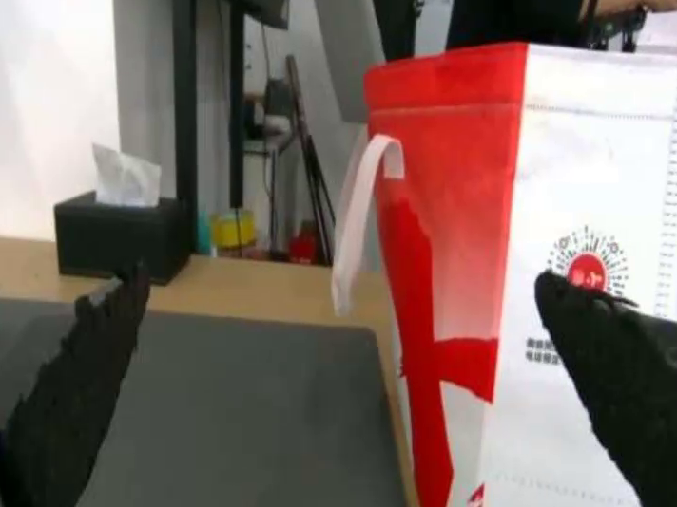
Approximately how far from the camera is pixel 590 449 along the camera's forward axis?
284 mm

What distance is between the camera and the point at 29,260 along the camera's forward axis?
81.8cm

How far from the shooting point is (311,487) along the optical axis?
422 millimetres

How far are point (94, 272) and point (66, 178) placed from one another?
238mm

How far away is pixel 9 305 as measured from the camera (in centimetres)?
65.7

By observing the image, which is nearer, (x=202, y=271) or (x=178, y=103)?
(x=202, y=271)

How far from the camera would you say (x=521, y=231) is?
276 mm

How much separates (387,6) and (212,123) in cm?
88.7

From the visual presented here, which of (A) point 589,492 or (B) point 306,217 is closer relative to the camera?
(A) point 589,492

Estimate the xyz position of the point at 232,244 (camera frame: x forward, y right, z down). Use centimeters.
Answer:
(113.8, -26.7, -1.6)

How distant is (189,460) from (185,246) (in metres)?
0.474

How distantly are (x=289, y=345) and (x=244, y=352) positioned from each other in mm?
64

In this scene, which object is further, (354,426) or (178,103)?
(178,103)

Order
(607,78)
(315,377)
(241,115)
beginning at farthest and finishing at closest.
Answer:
(241,115) > (315,377) > (607,78)

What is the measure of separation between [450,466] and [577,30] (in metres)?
1.011

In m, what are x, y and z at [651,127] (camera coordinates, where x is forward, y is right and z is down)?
(0.273, 0.174, -0.052)

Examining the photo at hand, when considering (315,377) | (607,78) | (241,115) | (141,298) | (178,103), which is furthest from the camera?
(241,115)

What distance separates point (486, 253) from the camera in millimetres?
285

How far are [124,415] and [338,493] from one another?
0.240m

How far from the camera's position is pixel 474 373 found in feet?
0.965

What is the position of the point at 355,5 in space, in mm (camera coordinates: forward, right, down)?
(1768, 57, -697)

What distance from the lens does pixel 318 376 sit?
574mm

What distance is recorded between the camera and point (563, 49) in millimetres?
268
